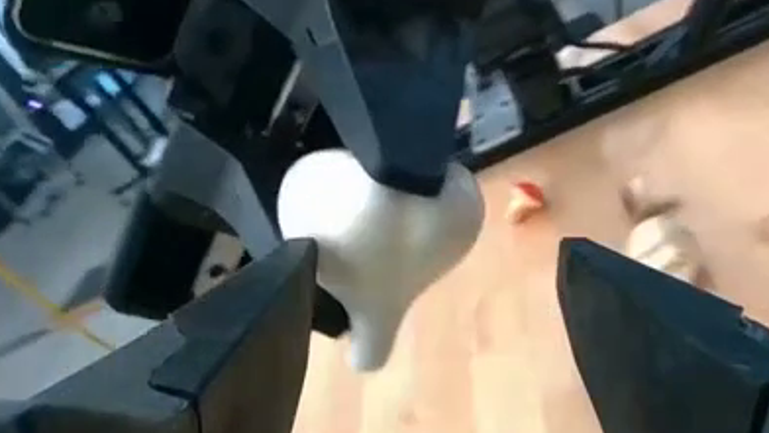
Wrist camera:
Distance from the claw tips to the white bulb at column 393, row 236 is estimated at 0.012 m.
